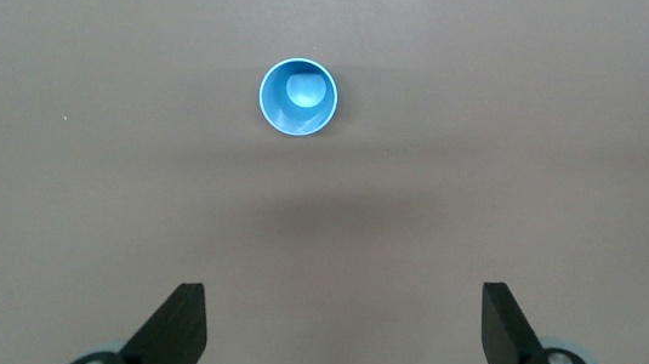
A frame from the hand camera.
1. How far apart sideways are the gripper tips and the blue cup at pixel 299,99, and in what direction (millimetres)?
left 84 millimetres
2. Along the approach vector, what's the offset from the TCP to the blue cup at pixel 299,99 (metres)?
~0.419 metres
